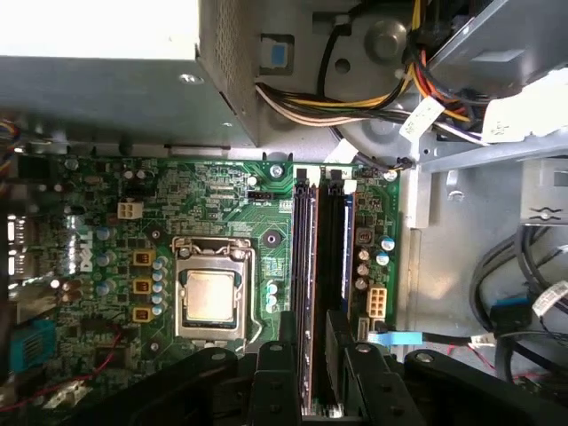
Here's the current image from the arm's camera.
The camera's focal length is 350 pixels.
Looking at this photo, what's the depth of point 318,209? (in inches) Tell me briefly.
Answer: In this image, the depth of point 318,209 is roughly 8.2 inches.
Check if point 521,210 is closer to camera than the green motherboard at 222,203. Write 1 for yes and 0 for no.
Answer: 1
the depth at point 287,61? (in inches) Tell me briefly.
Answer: Relative to the camera, point 287,61 sits at a depth of 9.0 inches.
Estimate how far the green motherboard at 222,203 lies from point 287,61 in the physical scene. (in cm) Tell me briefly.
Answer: Taking depth into account, point 287,61 and the green motherboard at 222,203 are 10.2 centimetres apart.
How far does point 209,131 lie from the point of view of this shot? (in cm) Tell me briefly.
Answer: The estimated depth of point 209,131 from the camera is 17.6 centimetres.
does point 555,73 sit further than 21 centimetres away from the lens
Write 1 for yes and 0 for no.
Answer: 0
